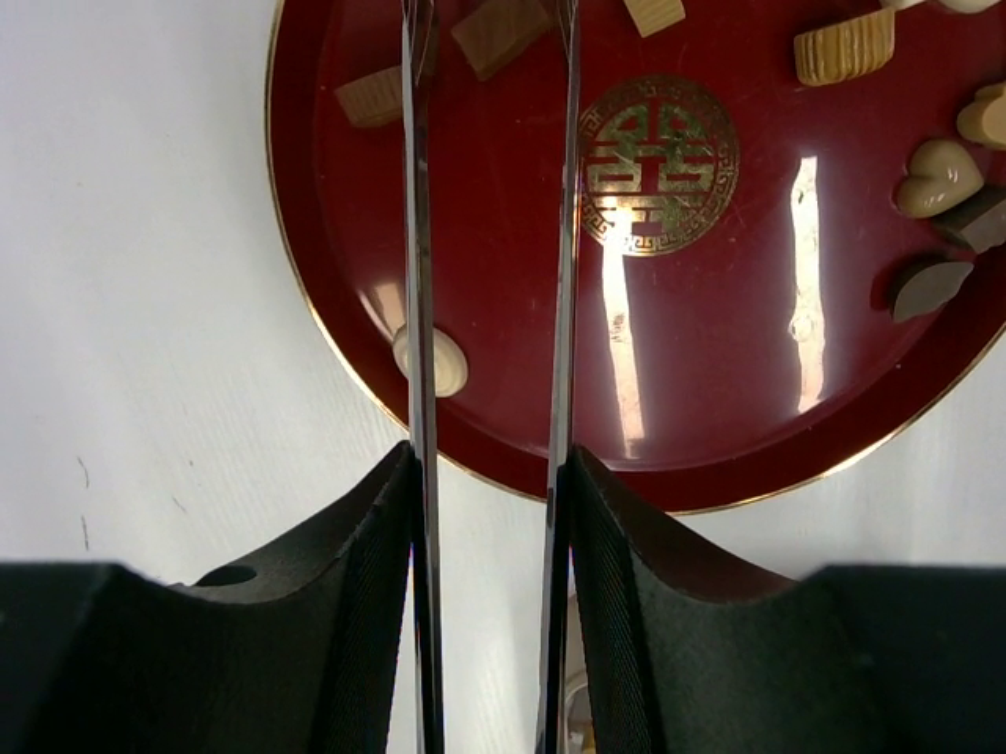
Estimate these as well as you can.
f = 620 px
the small brown chocolate near (928, 283) aperture needed (metres) ... 0.021
the red plate near (745, 362) distance from lens (metres) ... 0.276
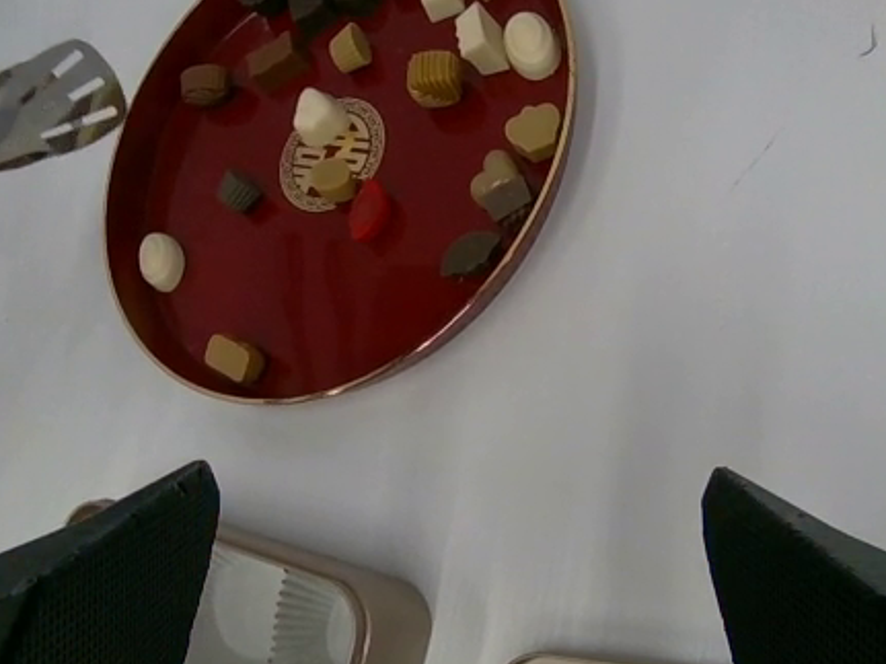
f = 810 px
the tan chocolate near (434, 81) aperture needed (metres) ... 0.028
the red plate near (338, 309) distance from lens (metres) ... 0.426
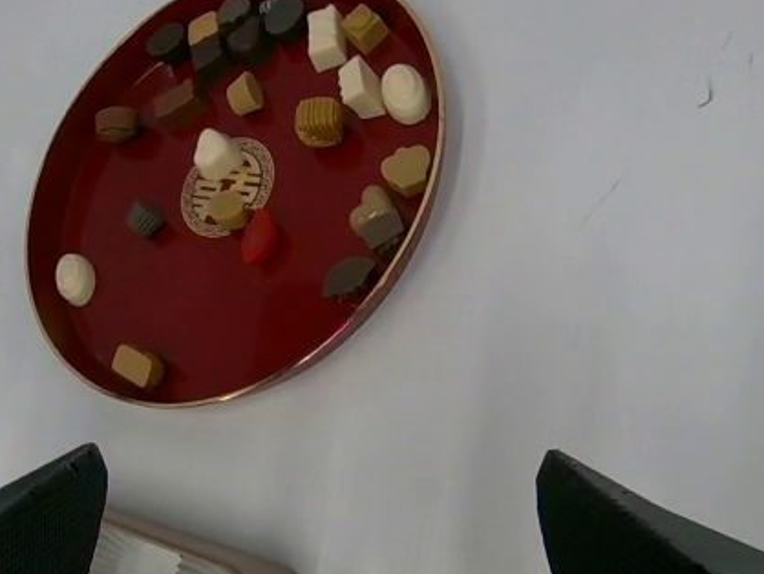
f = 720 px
the cream round candy near (75, 271) distance from lens (metres) ... 0.482
